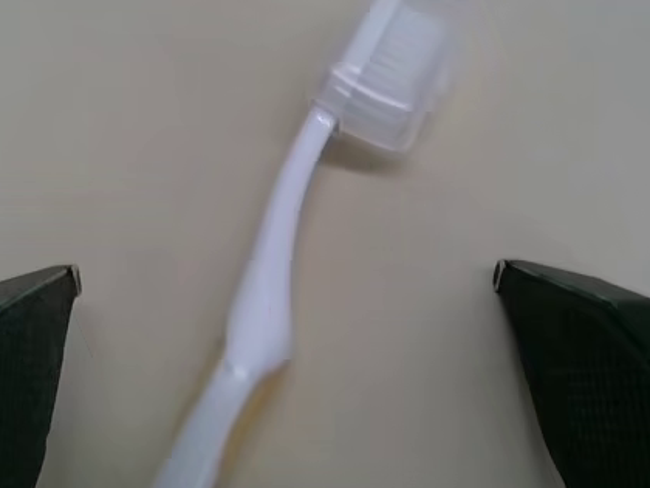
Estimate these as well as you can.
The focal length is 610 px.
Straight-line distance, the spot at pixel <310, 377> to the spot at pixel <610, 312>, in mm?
42
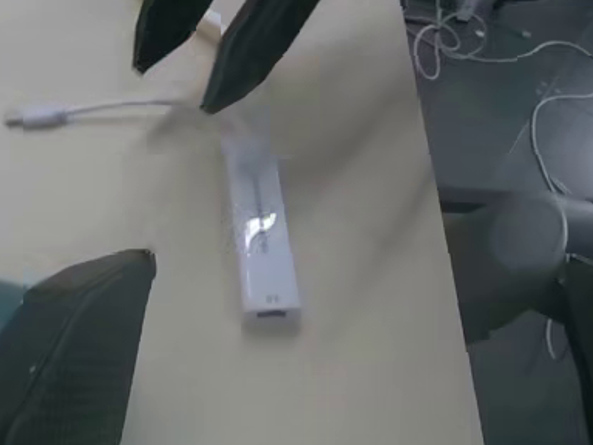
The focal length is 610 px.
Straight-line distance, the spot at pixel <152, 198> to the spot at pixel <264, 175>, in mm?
55
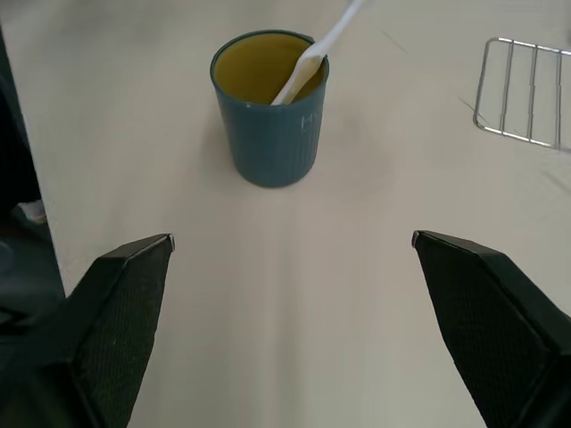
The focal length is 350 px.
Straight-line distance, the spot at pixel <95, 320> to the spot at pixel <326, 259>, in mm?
226
